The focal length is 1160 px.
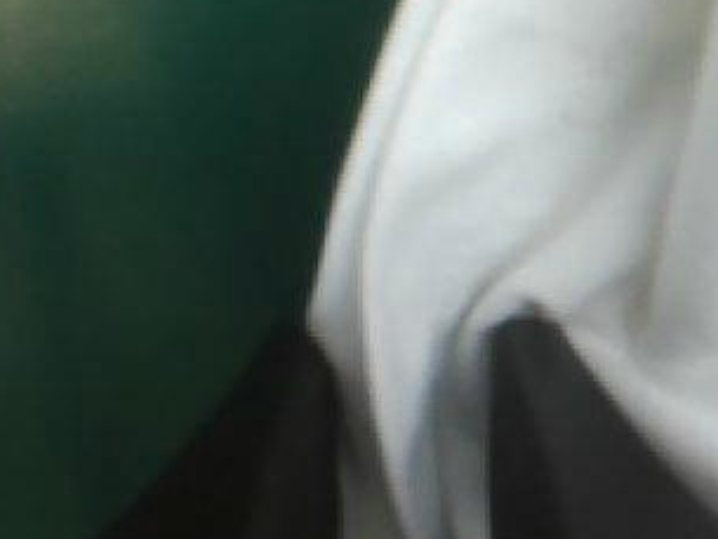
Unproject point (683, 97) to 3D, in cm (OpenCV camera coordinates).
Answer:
(3.1, -1.6, 10.9)

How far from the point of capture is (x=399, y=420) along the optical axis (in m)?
0.119

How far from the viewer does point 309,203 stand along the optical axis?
115mm

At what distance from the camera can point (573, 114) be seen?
11.1 centimetres

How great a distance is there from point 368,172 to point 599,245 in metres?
0.024

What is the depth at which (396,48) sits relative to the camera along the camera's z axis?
0.348 feet

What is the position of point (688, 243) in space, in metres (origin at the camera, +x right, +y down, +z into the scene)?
(0.031, -0.002, 0.108)

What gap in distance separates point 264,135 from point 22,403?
41 millimetres

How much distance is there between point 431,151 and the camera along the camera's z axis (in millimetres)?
110

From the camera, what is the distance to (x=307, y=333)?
114mm

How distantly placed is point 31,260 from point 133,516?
0.044 metres

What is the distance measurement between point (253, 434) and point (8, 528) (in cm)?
5.3

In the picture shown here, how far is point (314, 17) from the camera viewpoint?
0.349ft

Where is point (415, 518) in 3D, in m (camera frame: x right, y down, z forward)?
(0.006, 0.025, 0.123)

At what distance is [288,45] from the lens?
0.354ft

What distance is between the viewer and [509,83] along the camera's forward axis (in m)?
0.109
